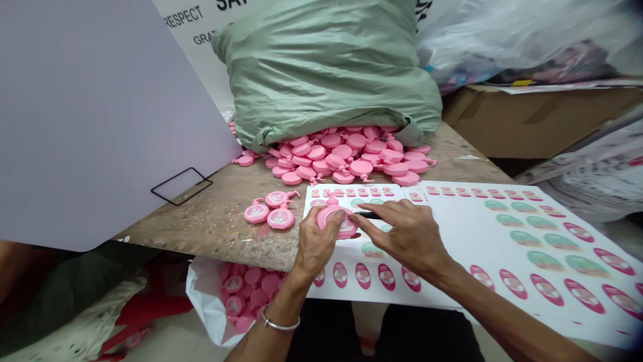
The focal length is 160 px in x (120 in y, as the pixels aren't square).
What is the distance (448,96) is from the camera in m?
0.787

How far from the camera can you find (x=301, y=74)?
49.2cm

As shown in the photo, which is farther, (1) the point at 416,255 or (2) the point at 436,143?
(2) the point at 436,143

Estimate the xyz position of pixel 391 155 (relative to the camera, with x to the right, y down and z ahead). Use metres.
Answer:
(0.202, -0.102, 0.503)

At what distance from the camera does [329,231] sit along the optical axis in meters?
0.226

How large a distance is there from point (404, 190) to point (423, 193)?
1.81 inches

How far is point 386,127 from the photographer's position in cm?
55.9

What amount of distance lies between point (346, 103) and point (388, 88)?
0.459 ft

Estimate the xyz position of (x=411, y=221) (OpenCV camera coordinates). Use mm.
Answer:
(107, 65, 213)

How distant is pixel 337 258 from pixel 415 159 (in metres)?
0.460

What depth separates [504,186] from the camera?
0.484m

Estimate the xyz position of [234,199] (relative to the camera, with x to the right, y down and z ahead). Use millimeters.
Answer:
(-278, 77, 473)

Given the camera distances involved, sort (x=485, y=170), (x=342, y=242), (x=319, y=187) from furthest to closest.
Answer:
(x=485, y=170), (x=319, y=187), (x=342, y=242)

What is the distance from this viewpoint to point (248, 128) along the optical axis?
0.570 metres

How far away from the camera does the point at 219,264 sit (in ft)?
1.895

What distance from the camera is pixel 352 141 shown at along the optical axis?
55.2 cm

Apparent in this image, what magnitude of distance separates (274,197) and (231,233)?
16.1cm

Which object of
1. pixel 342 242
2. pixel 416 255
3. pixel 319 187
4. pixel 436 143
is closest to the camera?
pixel 416 255

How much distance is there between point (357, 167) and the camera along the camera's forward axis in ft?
1.637

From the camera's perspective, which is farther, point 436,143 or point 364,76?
point 436,143

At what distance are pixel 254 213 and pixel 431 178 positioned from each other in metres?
0.525

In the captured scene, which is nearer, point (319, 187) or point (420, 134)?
point (319, 187)

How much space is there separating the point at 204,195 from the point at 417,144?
75.4 cm
